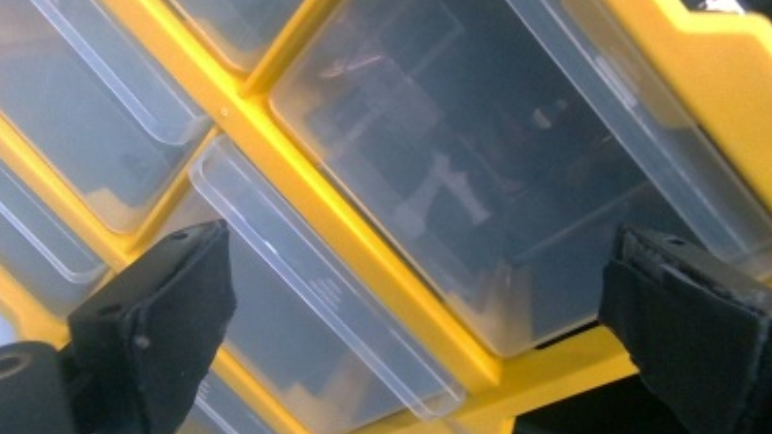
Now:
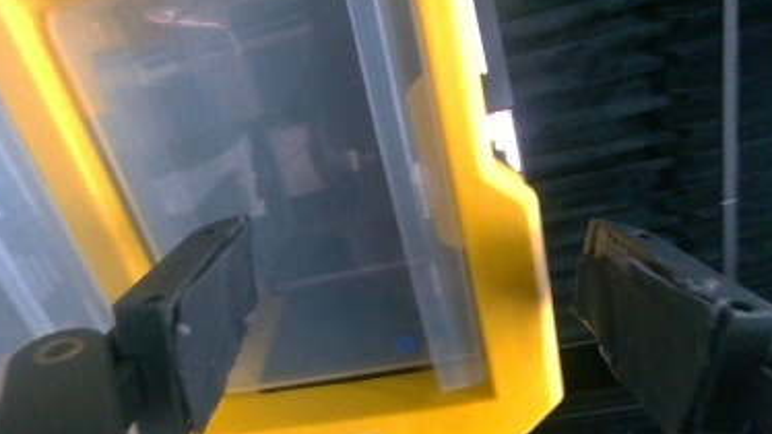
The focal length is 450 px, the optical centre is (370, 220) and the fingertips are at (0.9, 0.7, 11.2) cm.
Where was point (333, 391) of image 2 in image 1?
[602, 331]
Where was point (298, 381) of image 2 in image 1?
[566, 329]
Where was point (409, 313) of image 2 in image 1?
[669, 221]
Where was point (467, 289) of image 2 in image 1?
[726, 166]
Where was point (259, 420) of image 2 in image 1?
[542, 373]
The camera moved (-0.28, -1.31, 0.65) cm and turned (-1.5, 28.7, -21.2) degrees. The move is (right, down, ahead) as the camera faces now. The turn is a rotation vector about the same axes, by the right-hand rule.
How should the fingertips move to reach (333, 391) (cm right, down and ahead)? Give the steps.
Same point in image 1: (602, 331)
Lens distortion: small
Without the rotation = (602, 331) rotated by (1.5, -28.7, 21.2) degrees = (316, 339)
Parallax in y = 339 - 391 = -52 px
Pixels from centre = 339 - 220 = 119 px
Depth = (focal length * move down - pixels from centre * move ahead) / parallax = (450 * (-1.31) - 119 * 0.65) / (-52) = (-589.5 - 77.35) / (-52) = -666.85 / (-52) = 12.8 cm
Right of the camera = (x - centre x) * depth / focal length = (333 - 370) * 12.8 / 450 = -1.1 cm
Down from the camera = (y - centre y) * depth / focal length = (391 - 220) * 12.8 / 450 = 4.9 cm
Offset = (right, down, depth) - fingertips = (-1.1, 4.9, 12.8) - (0.9, 0.7, 11.2) = (-2.0, 4.2, 1.6) cm
Between the fingers? no
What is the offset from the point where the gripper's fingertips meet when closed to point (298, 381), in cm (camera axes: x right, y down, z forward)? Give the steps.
Same point in image 1: (566, 329)
Lens distortion: small
Without the rotation = (566, 329) rotated by (1.5, -28.7, 21.2) degrees = (287, 329)
Parallax in y = 329 - 381 = -52 px
Pixels from centre = 329 - 220 = 109 px
Depth = (focal length * move down - pixels from centre * move ahead) / parallax = (450 * (-1.31) - 109 * 0.65) / (-52) = (-589.5 - 70.85) / (-52) = -660.35 / (-52) = 12.7 cm
Right of the camera = (x - centre x) * depth / focal length = (298 - 370) * 12.7 / 450 = -2.0 cm
Down from the camera = (y - centre y) * depth / focal length = (381 - 220) * 12.7 / 450 = 4.5 cm
Offset = (right, down, depth) - fingertips = (-2.0, 4.5, 12.7) - (0.9, 0.7, 11.2) = (-2.9, 3.8, 1.5) cm
Between the fingers? no
